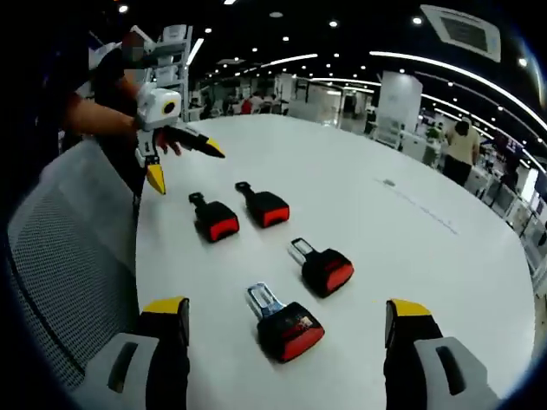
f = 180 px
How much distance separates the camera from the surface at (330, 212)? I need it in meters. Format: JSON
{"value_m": 0.265}
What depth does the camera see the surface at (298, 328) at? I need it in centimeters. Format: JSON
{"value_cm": 11.9}
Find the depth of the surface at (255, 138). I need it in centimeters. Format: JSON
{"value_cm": 44.9}
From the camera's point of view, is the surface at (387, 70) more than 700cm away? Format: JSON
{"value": false}
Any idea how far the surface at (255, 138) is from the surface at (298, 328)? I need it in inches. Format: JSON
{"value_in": 16.9}
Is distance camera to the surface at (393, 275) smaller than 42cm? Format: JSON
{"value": true}
